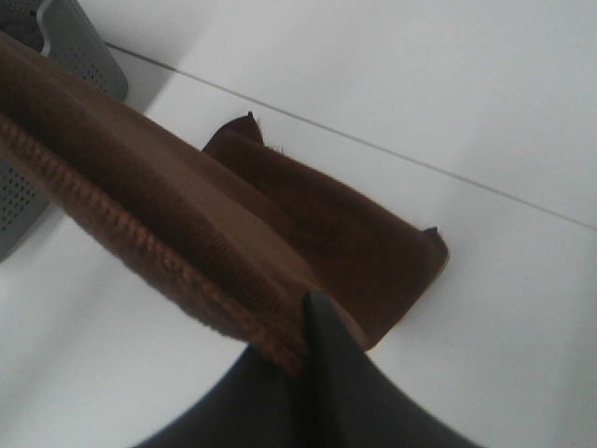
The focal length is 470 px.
### Tell me the depth offset from point (337, 369) to point (17, 251). Measure in millimetres.
530mm.

### What depth does the camera see point (398, 165) at? Measure in millimetres.
565mm.

### Point (53, 295): less than 290mm from camera? Write 1 for yes and 0 for no.
0

### In this picture, how far from the camera is point (477, 49)? Measure in millimetres.
611mm.

### Point (17, 251) from point (381, 33), distance? Measure in millimetres.
563mm.

### I need to know if point (381, 33) is closer than 1000mm to the camera. Write 1 for yes and 0 for no.
1

